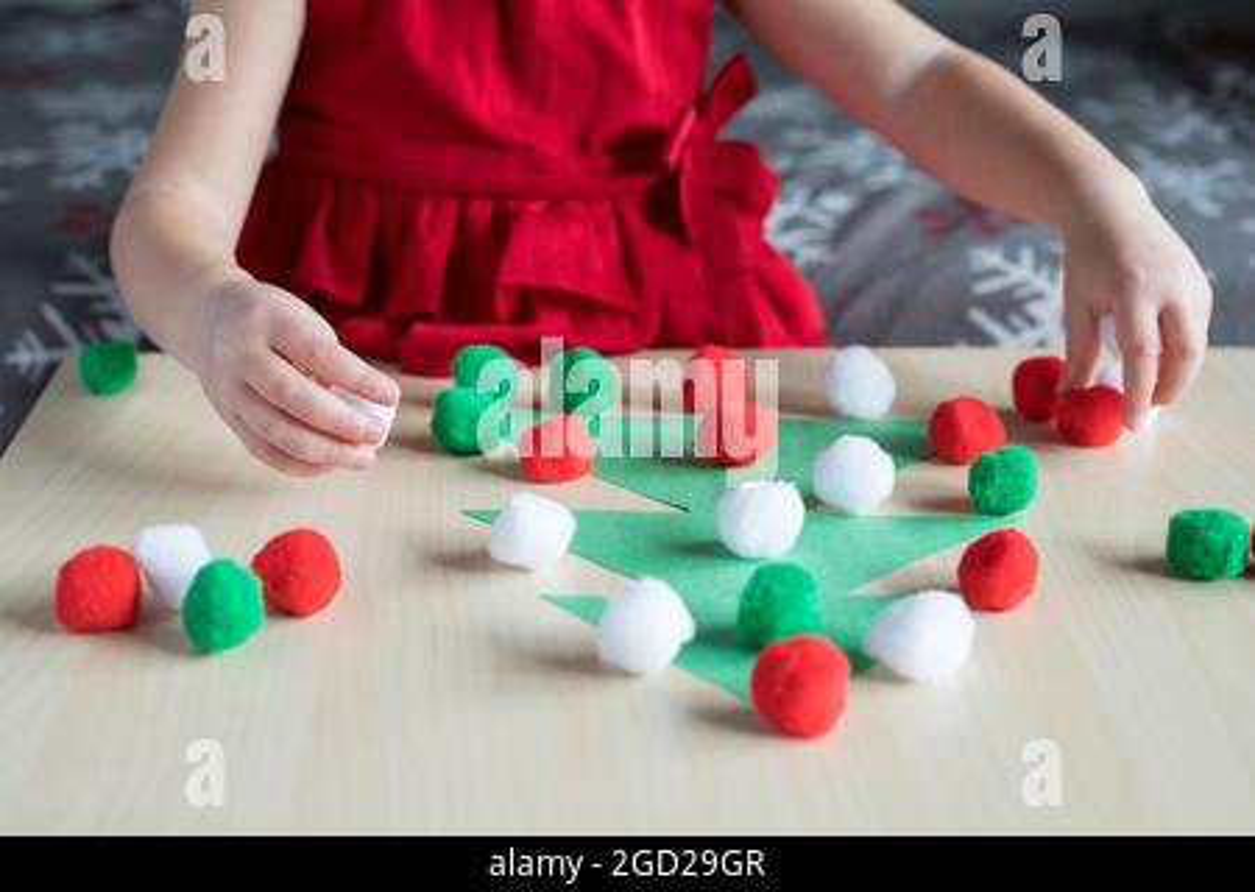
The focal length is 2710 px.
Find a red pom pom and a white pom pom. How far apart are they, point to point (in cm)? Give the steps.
Red pom pom: pixel (801, 684), depth: about 66.9 cm
White pom pom: pixel (921, 634), depth: about 69.2 cm
Gap across the image: about 3.4 cm
Depth gap = 69.2 - 66.9 = 2.3 cm
Total distance = sqrt(gap across the image^2 + depth gap^2) = sqrt(3.4^2 + 2.3^2) = 4.1 cm
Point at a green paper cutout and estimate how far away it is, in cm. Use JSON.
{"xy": [726, 572], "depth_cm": 75.9}
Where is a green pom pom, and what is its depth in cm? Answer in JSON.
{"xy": [224, 606], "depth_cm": 70.5}
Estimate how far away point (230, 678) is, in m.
0.700
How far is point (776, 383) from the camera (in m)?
0.906
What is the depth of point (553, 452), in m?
0.818
